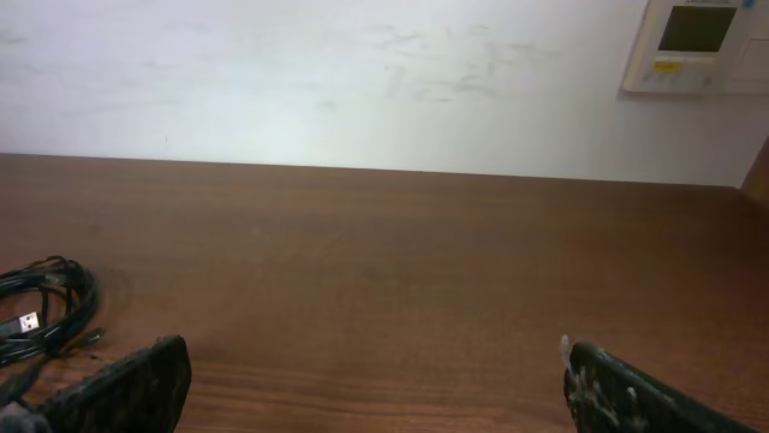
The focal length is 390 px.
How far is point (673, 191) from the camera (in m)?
0.601
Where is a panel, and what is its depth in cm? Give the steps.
Location: (697, 42)
Endpoints: (665, 27), (728, 29)
Span in the image = sqrt((728 - 665)**2 + (29 - 27)**2) = 63 px
True span ~ 8.0 cm
Depth = focal length * true span / span in the image = 390 * 8.0 / 63 = 49.5 cm
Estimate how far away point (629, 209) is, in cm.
54.2
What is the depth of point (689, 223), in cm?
51.4
